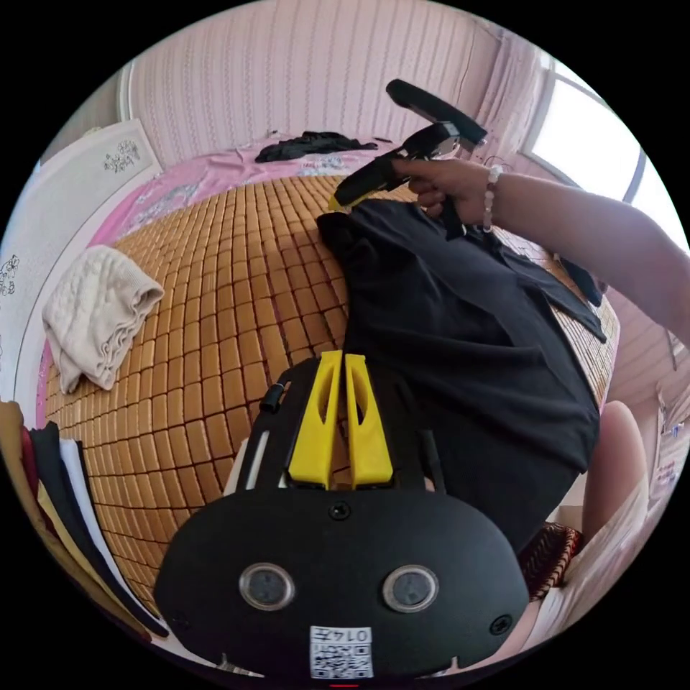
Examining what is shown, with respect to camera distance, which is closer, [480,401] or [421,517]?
[421,517]

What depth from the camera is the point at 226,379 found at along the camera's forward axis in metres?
0.186

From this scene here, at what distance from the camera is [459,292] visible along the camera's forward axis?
0.272m

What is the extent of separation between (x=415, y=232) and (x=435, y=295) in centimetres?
17.1

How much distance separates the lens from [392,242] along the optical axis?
283mm

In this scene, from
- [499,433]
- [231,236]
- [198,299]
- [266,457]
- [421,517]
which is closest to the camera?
[421,517]

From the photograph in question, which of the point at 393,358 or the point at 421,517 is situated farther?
the point at 393,358

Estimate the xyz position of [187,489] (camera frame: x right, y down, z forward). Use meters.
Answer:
(-0.157, 0.135, 0.134)

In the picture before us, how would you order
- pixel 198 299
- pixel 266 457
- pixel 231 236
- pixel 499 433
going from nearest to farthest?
pixel 266 457, pixel 499 433, pixel 198 299, pixel 231 236

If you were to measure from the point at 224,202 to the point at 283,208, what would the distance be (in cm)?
19.0

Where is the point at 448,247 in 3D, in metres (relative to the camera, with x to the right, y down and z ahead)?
(0.194, -0.199, 0.327)

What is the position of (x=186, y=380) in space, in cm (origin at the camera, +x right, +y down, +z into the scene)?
(-17.9, 3.1, 18.2)

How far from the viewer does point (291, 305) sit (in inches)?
9.30

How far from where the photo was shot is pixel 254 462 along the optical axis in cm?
6.2

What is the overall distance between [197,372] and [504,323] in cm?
42.3

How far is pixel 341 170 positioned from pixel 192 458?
31.93 inches

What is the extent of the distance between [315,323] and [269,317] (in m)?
0.055

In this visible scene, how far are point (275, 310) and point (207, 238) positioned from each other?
0.820 ft

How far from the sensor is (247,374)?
191mm

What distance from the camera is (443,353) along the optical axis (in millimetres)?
209

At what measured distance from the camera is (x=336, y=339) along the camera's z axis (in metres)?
0.222

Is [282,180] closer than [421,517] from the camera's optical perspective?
No

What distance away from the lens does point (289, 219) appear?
0.324 meters
